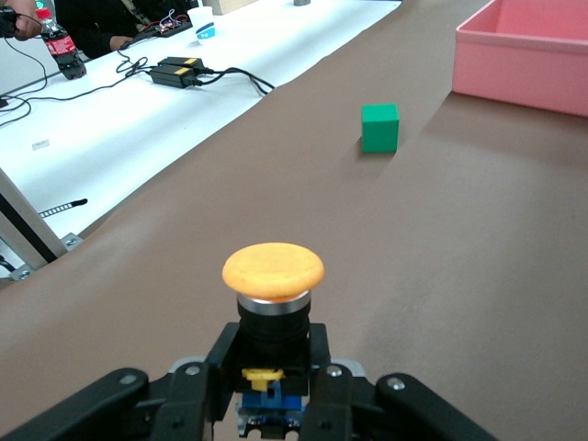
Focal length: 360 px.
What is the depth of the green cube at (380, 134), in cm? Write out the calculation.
Actual size ≈ 6.7 cm
Edges: (380, 104), (380, 152)
Apparent size = 152 − 104 = 48 px
Depth = focal length × actual size / apparent size = 360 × 6.7 / 48 = 50.2 cm
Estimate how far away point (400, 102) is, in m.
0.609
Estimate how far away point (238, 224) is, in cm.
43.3
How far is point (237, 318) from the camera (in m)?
0.339
